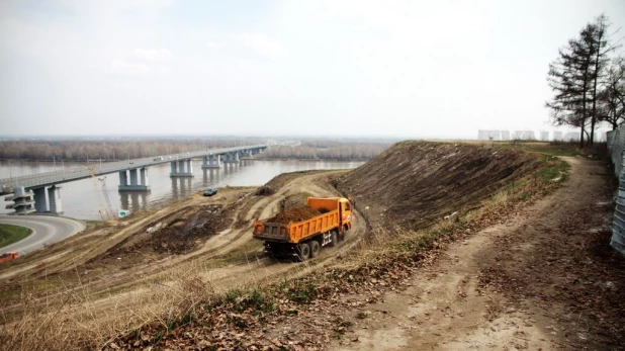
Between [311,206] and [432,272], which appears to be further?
[311,206]

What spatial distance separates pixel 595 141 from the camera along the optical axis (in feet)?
112

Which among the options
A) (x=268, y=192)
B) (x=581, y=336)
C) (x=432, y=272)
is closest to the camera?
(x=581, y=336)

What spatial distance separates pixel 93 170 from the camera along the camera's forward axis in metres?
63.0

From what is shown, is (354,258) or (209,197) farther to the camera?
(209,197)

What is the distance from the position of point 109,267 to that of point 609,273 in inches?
847

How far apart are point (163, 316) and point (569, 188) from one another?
16615 millimetres

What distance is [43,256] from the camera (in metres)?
26.5

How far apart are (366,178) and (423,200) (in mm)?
16249

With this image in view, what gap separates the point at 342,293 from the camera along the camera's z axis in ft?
26.1

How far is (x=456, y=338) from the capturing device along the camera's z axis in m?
6.01

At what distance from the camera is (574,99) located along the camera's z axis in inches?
1155

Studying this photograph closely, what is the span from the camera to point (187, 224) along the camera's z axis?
98.1ft

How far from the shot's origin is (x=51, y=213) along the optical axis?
50312mm

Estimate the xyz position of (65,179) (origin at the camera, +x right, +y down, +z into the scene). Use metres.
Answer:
(-36.91, 0.60, 55.34)

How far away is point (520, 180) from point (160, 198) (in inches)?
2250

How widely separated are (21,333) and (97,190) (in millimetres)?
69896

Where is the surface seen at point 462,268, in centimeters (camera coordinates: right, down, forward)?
(372, 230, 917)

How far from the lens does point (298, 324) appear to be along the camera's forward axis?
6.59 meters

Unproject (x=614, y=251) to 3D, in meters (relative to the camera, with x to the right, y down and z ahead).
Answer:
(7.34, 1.84, 9.02)

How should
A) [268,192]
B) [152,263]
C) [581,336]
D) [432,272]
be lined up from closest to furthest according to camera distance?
1. [581,336]
2. [432,272]
3. [152,263]
4. [268,192]

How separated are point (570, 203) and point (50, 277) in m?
24.7
